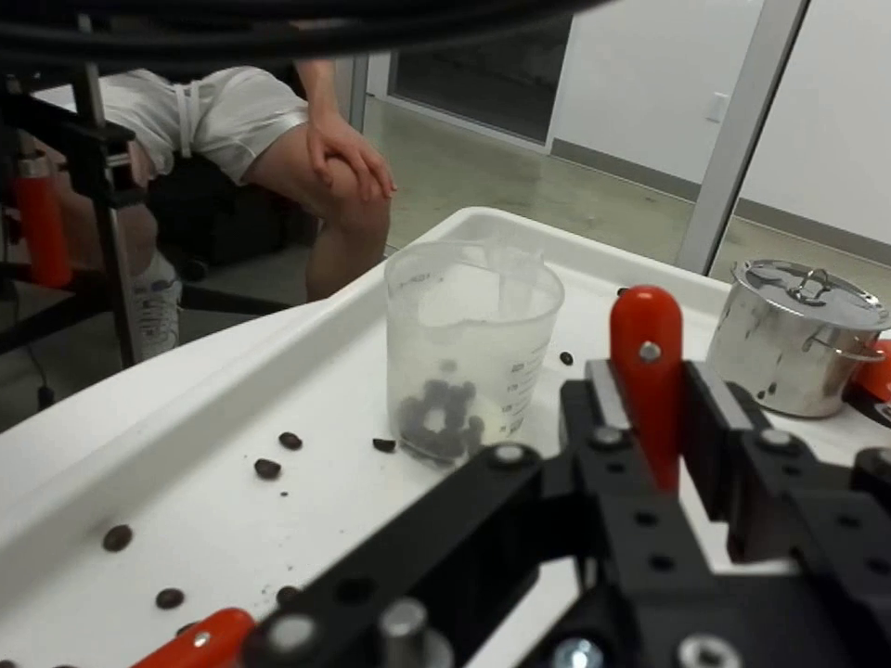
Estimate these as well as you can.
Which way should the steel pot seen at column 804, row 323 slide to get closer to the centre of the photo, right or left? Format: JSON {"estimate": "left"}
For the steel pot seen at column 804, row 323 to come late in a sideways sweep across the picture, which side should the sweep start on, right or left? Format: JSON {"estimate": "left"}
